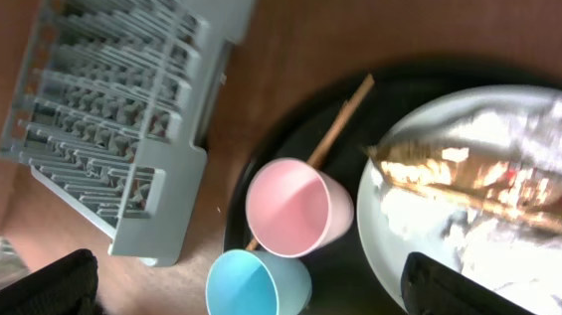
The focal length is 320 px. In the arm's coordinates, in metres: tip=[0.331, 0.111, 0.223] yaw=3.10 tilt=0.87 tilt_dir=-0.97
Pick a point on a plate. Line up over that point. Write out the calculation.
Plate: pixel (388, 248)
Spot straight below the gripper: (402, 241)
Offset right in the picture ≈ -0.012 m
Offset up in the picture ≈ -0.006 m
Picture right, in the arm's axes = (cos(yaw), sin(yaw)) = (cos(3.10), sin(3.10)) = (-0.999, 0.042)
Picture up, in the arm's axes = (-sin(yaw), cos(yaw)) = (-0.042, -0.999)
Move = offset right × picture right + offset up × picture up = -0.012 × (-0.999, 0.042) + (-0.006) × (-0.042, -0.999) = (0.012, 0.005) m
Goal = tip + move = (0.331, 0.111) + (0.012, 0.005) = (0.343, 0.116) m
Distance to move = √(0.012² + 0.005²) = 0.013 m
Lined up before the move (within 0.02 m)? 0.013 < 0.02, so yes
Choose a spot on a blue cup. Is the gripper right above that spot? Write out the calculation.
Blue cup: pixel (258, 281)
Spot straight below the gripper: (402, 241)
Offset right in the picture ≈ -0.131 m
Offset up in the picture ≈ -0.041 m
Picture right, in the arm's axes = (cos(yaw), sin(yaw)) = (cos(3.10), sin(3.10)) = (-0.999, 0.042)
Picture up, in the arm's axes = (-sin(yaw), cos(yaw)) = (-0.042, -0.999)
Move = offset right × picture right + offset up × picture up = -0.131 × (-0.999, 0.042) + (-0.041) × (-0.042, -0.999) = (0.133, 0.035) m
Goal = tip + move = (0.331, 0.111) + (0.133, 0.035) = (0.464, 0.146) m
Distance to move = √(0.133² + 0.035²) = 0.138 m
Lined up (within 0.02 m)? 0.138 ≥ 0.02, so no
